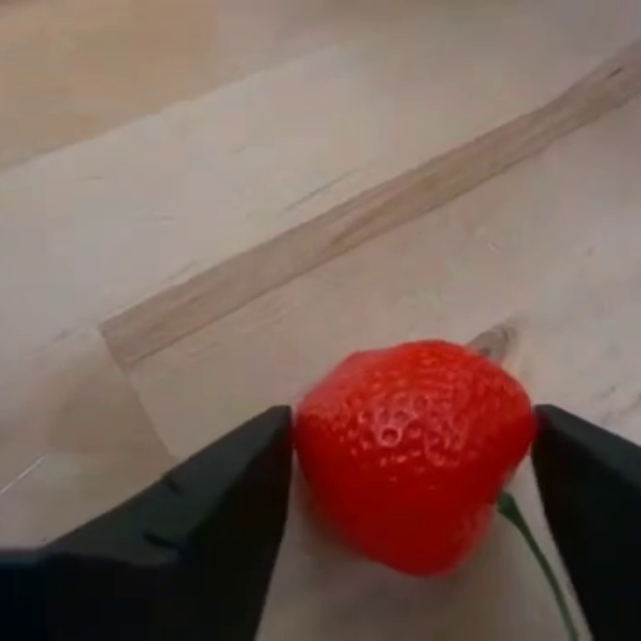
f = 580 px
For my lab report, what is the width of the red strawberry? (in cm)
3.7

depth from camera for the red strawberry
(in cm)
9.3

